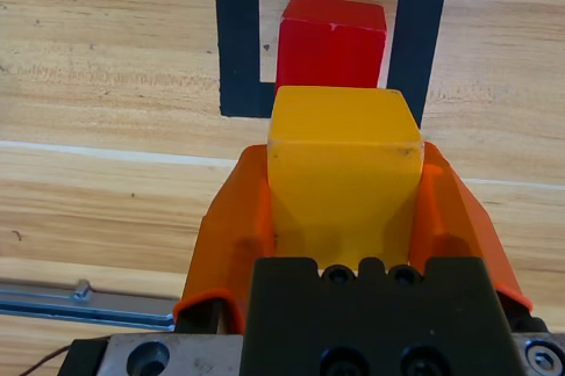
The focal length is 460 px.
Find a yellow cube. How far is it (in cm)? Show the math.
Location: (344, 145)
Edges: (269, 175), (419, 180)
Size in pixels = √((419 − 269)² + (180 − 175)²) = 150 px
Actual size ≈ 4.0 cm
Distance from the camera = focal length × actual size / size in pixels = 460 × 4.0 / 150 = 12.3 cm
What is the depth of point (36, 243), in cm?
29.1
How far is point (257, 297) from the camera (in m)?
0.074
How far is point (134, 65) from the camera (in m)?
0.225
